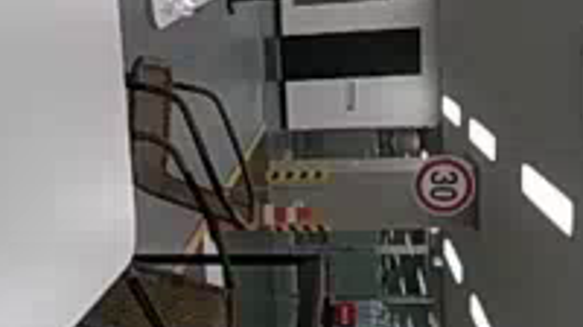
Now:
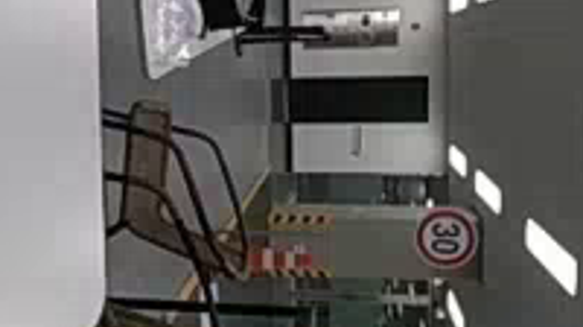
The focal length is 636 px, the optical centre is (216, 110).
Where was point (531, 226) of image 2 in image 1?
[527, 171]
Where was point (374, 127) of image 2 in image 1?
[368, 81]
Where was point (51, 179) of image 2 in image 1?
[81, 115]
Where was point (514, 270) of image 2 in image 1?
[510, 214]
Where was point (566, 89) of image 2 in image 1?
[560, 33]
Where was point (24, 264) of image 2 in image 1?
[62, 198]
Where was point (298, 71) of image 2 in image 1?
[290, 28]
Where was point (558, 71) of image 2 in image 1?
[551, 16]
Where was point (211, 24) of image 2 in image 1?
out of view
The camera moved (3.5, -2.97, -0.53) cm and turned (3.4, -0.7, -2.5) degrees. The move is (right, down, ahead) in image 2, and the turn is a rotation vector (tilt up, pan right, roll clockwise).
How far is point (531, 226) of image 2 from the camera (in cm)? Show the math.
In image 1: (527, 171)
Lens distortion: small
With the camera's turn undone = (527, 171) rotated by (-3.4, 0.7, 2.5) degrees = (535, 224)
Disparity in x = 535 - 531 = 4 px, too small to triangulate
Estimated depth ≈ 555.2 cm
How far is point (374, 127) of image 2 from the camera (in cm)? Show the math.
In image 1: (368, 81)
Lens distortion: small
With the camera's turn undone = (368, 81) rotated by (-3.4, 0.7, 2.5) degrees = (376, 126)
Disparity in x = 376 - 374 = 2 px, too small to triangulate
Estimated depth ≈ 1006.5 cm
